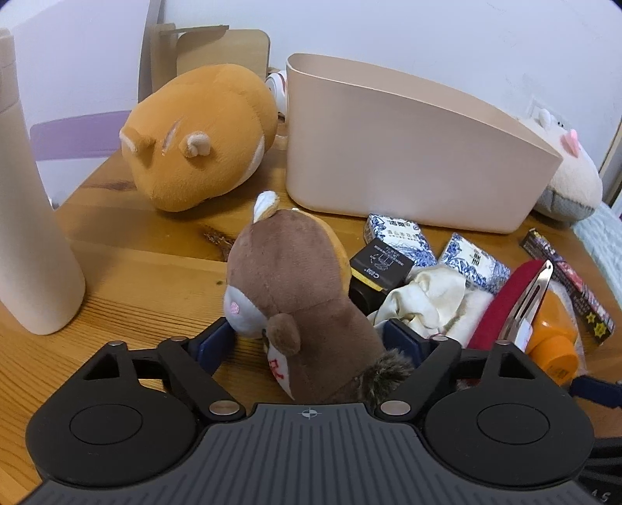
Depth of point x=531, y=321 from the viewer? A rough figure will do. -> 5 inches.
If you measured straight from point x=504, y=261 to point x=364, y=136 with a ruler, what would you get? A rough figure will do. -> 8 inches.
Tell me which of point x=389, y=120 and point x=290, y=146 is more distant from the lens. -> Point x=290, y=146.
Estimate depth: point x=280, y=343. A rough figure will do. -> 4 inches.
In terms of distance to the camera, which is greater: point x=364, y=136 or point x=504, y=261? -> Point x=504, y=261.
I want to know how far point x=311, y=191 is from the camera. A rough figure will do. -> 9 inches.
